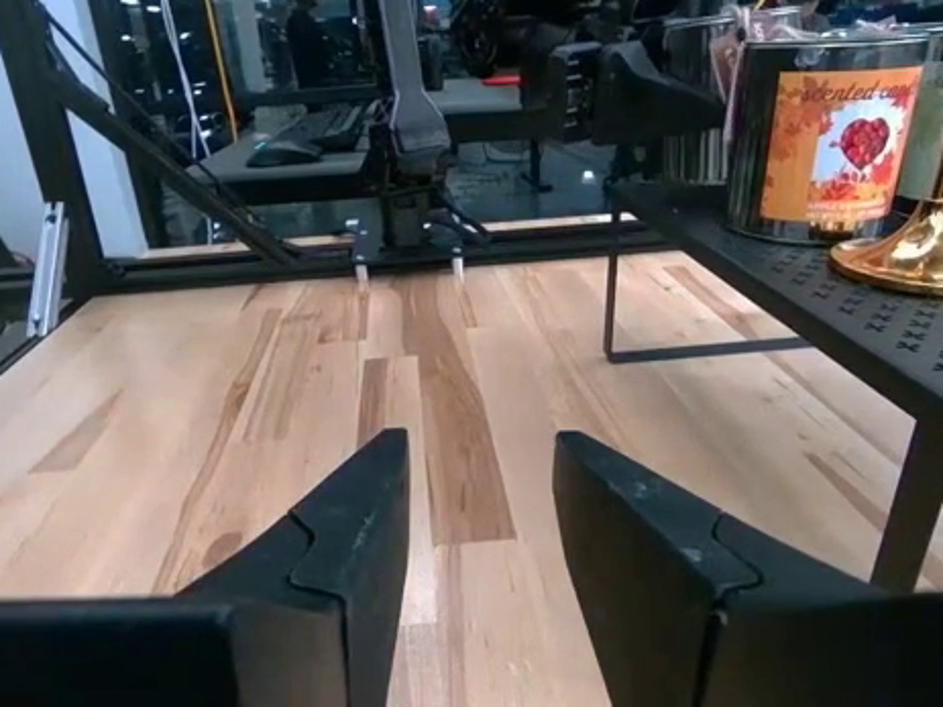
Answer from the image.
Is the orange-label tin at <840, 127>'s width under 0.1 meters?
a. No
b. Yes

b. Yes

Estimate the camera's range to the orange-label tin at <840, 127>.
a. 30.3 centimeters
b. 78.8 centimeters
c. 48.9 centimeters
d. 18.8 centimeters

a. 30.3 centimeters

